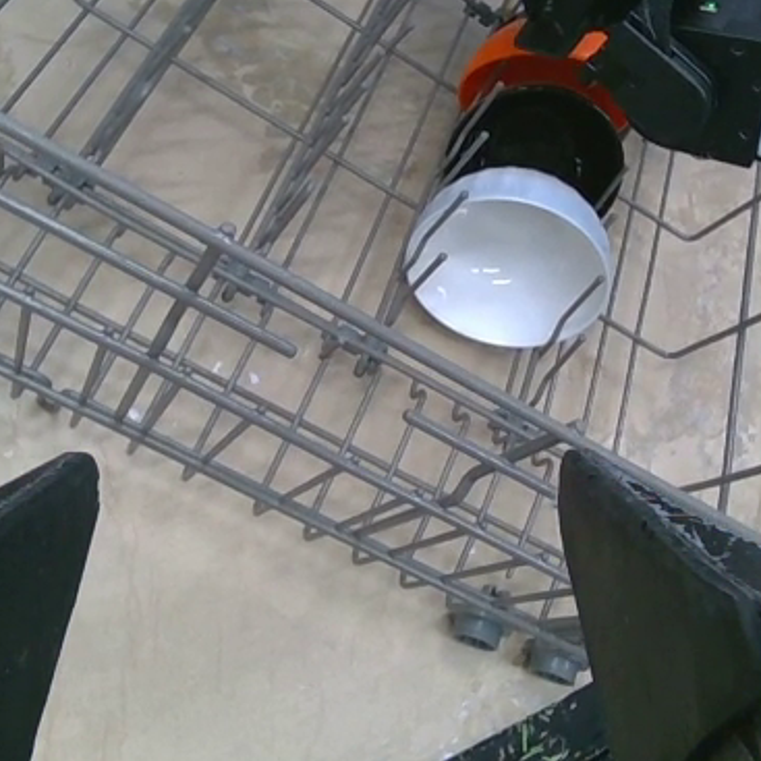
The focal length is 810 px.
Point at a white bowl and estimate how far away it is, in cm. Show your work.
Pixel: (523, 243)
Edges: (407, 258), (610, 258)
Span in the image = 610 − 407 = 203 px
Real span ≈ 11.7 cm
Distance from the camera = focal length × real span / span in the image = 810 × 11.7 / 203 = 46.7 cm
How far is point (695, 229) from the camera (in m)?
0.669
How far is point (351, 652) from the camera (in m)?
0.432
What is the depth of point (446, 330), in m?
0.524
